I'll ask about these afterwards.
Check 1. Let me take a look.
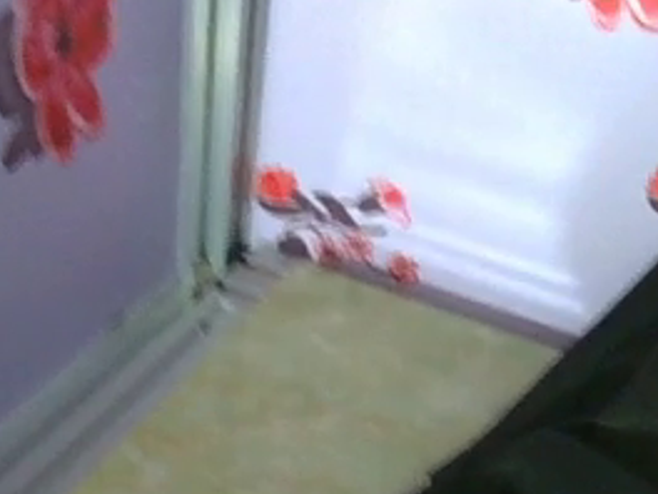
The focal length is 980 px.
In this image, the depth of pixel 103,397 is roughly twenty inches.
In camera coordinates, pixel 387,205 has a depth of twenty-three inches.
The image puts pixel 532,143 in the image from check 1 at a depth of twenty-one inches.
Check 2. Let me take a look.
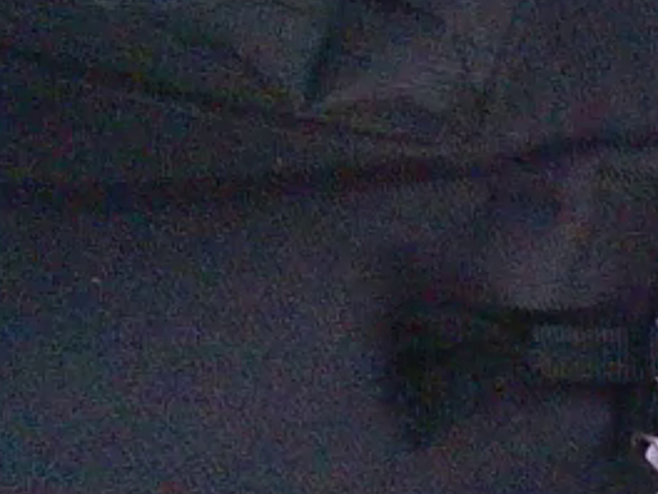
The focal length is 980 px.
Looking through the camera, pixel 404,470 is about eight inches away.
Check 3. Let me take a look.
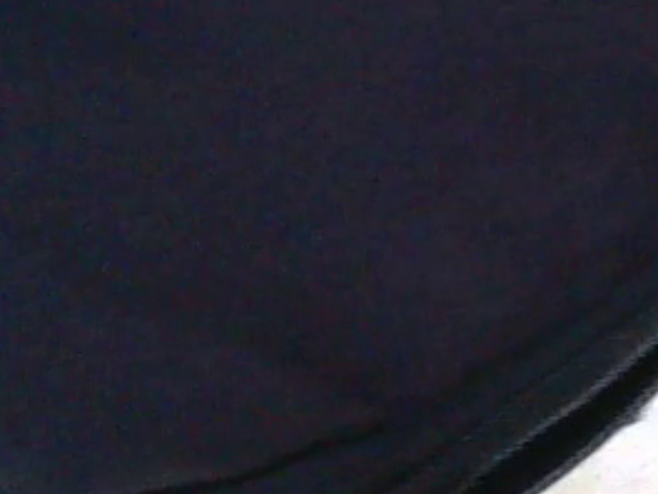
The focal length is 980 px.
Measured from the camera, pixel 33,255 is seven inches away.
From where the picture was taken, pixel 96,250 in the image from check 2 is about seven inches away.
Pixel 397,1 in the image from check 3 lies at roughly seven inches from the camera.
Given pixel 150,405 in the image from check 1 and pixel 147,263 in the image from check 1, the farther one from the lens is pixel 147,263 in the image from check 1.
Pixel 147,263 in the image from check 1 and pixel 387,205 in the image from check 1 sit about six inches from each other.
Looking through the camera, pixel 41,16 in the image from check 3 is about seven inches away.
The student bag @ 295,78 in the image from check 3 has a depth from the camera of seven inches.
